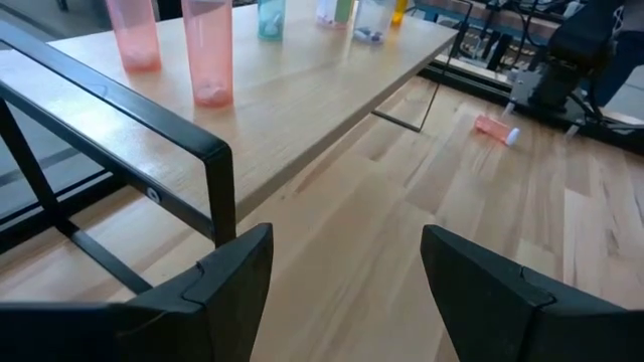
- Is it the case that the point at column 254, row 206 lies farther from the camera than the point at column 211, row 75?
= no
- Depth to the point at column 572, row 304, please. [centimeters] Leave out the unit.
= 6
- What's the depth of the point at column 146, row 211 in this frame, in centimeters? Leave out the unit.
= 30
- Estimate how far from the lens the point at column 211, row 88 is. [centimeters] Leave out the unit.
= 18
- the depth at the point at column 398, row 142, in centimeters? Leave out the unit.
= 46
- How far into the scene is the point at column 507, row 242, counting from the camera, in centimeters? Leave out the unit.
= 34
